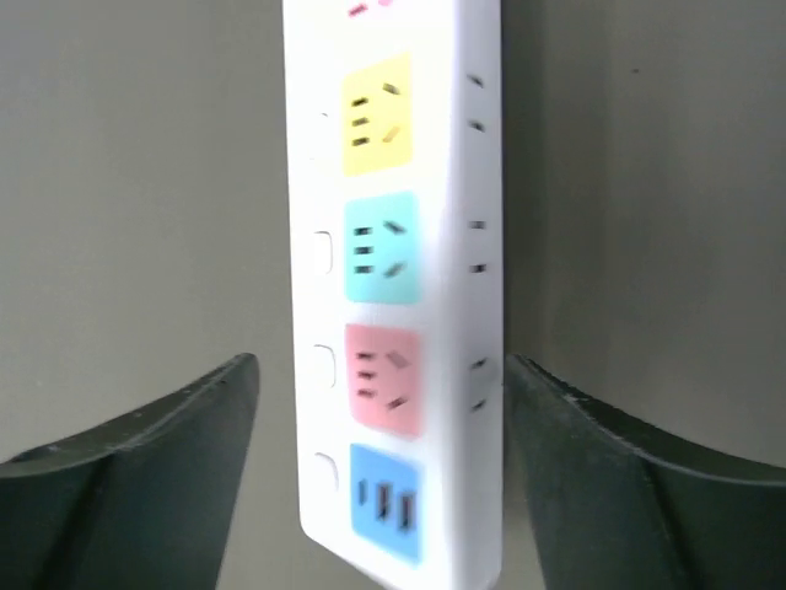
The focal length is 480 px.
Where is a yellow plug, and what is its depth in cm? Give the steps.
Position in the image: (375, 92)
Endpoints: (376, 65), (378, 170)
Apparent span = sqrt((378 - 376)^2 + (170 - 65)^2) = 105 px
Physical span: about 3.3 cm
Distance from the camera = focal length * physical span / apparent span = 480 * 3.3 / 105 = 15.1 cm
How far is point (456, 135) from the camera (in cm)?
13.6
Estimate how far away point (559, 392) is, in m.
0.115
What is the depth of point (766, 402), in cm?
15.4
